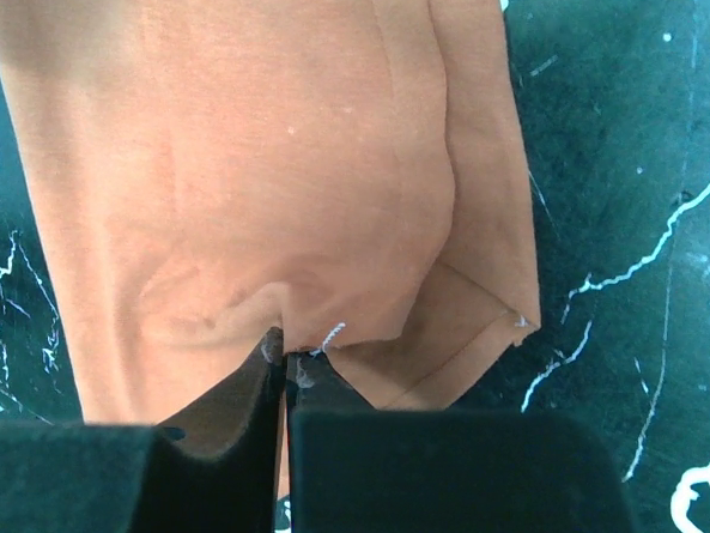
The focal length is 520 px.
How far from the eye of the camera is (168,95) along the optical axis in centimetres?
14.8

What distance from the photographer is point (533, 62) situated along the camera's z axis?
11.4 cm

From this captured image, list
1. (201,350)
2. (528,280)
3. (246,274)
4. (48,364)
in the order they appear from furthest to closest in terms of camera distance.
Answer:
1. (48,364)
2. (201,350)
3. (246,274)
4. (528,280)

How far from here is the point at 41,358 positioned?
24.6 centimetres

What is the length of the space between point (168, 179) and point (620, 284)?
127mm

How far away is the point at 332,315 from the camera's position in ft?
0.488

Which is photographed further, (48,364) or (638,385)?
(48,364)

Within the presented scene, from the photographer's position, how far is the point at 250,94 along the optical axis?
137 millimetres

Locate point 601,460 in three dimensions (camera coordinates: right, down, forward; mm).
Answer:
(15, 12, 33)

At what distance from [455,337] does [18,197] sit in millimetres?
184

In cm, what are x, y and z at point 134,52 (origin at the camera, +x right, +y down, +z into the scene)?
(-6.4, -6.2, 14.7)

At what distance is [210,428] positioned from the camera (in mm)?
74

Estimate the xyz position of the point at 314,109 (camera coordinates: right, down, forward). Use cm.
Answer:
(-1.1, -4.0, 13.2)

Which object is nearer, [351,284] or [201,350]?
[351,284]

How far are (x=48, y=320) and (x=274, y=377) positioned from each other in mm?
178

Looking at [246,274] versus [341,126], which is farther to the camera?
[246,274]

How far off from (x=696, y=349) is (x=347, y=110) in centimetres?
9.8

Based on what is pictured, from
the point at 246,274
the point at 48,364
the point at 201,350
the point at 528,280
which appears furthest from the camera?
the point at 48,364

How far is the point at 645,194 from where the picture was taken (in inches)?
4.53

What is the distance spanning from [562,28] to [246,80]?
76 mm

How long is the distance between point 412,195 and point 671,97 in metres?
0.055

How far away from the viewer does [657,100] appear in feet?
0.354

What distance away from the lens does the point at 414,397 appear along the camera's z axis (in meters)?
0.152
